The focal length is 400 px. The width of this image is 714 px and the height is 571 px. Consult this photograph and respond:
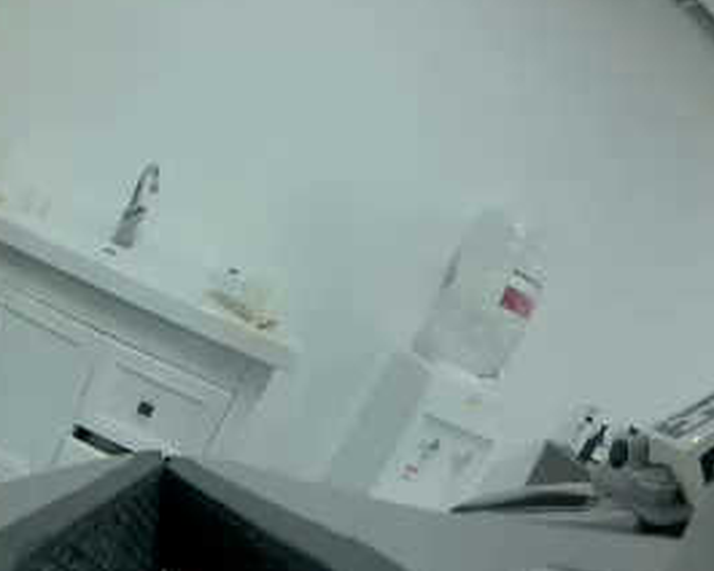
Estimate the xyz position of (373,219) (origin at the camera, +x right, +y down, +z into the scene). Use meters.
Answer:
(0.053, -0.197, 1.289)

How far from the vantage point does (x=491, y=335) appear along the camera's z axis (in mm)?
1209

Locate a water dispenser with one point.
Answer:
(480,316)

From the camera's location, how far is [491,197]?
139.8cm

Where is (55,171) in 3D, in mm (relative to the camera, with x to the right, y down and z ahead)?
(-895, -366, 979)

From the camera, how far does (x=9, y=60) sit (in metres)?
0.879

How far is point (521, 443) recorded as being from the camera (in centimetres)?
152.3

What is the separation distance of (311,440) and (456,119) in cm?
111.6

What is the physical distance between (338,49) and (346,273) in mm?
691

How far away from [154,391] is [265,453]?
0.653 metres

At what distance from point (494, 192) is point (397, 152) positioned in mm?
352

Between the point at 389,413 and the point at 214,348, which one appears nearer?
the point at 214,348

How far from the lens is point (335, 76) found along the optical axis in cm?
120.7

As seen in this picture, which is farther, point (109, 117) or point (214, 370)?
point (109, 117)

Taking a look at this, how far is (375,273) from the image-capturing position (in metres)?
1.313

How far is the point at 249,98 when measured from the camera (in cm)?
113.7

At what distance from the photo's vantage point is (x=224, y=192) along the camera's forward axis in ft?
3.771

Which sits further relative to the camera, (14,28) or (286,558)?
(14,28)
